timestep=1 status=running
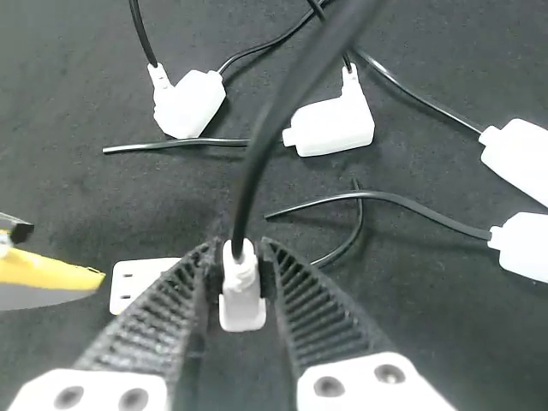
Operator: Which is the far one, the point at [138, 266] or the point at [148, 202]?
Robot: point at [148, 202]
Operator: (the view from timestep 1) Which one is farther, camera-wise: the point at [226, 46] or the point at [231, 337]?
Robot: point at [226, 46]
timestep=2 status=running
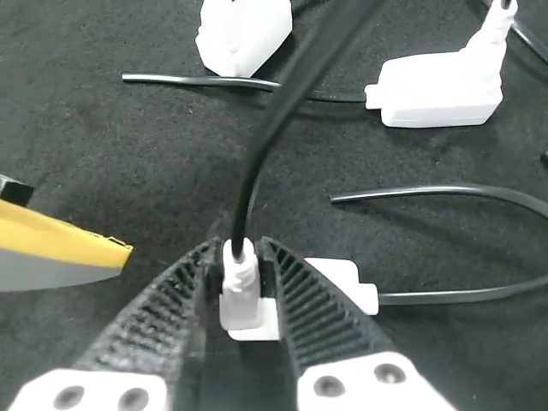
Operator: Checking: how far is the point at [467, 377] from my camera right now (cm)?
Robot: 14
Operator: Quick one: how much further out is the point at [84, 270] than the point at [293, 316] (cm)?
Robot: 4
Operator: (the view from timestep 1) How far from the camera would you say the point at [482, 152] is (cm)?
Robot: 23
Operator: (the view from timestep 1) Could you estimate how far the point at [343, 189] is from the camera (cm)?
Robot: 24
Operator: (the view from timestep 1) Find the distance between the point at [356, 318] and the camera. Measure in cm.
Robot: 9
